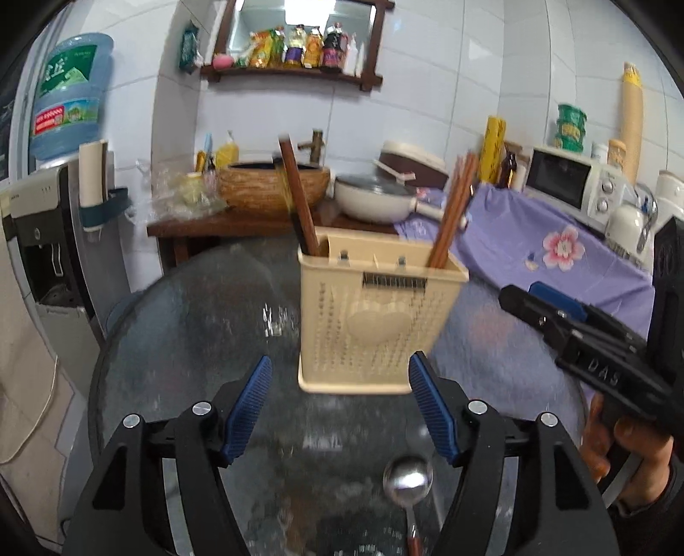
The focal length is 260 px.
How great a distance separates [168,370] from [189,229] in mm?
551

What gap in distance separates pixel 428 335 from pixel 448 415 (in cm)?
17.3

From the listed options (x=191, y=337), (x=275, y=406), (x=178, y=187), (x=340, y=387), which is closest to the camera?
(x=275, y=406)

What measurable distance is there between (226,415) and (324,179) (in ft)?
2.70

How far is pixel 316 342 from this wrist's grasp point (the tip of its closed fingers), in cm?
10.7

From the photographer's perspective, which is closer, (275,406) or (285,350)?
(275,406)

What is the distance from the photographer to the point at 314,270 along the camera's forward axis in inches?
7.54

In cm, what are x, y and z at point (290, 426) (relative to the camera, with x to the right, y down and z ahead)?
(-5.0, 13.7, 23.2)

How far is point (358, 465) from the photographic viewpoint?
203 mm

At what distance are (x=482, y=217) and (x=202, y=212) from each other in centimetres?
100.5

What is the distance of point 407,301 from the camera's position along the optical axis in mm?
213

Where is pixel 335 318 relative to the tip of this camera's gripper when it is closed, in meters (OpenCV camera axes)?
(-0.005, -0.009, 0.088)

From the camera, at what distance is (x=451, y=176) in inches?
47.22

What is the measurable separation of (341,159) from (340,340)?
105.0 centimetres

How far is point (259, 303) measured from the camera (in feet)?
1.31

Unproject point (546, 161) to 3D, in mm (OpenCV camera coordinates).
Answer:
(830, -509, 722)

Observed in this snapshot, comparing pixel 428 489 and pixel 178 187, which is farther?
pixel 178 187

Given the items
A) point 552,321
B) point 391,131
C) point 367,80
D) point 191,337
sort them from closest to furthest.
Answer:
point 552,321 → point 191,337 → point 367,80 → point 391,131

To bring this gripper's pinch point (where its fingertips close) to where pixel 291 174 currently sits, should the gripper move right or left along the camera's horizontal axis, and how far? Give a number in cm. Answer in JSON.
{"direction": "left", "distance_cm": 3.3}

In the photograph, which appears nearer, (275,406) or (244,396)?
(244,396)

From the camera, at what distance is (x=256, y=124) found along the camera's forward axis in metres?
0.92

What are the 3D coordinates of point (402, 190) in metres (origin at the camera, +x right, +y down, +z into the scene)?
(0.202, -0.320, 0.805)

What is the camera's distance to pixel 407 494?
0.17 metres

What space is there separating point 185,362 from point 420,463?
28.1cm

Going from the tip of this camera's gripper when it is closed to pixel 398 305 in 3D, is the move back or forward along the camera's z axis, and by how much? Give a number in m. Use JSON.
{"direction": "forward", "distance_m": 0.083}

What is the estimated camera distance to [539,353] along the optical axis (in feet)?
1.20

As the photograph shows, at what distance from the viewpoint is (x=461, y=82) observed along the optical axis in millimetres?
920
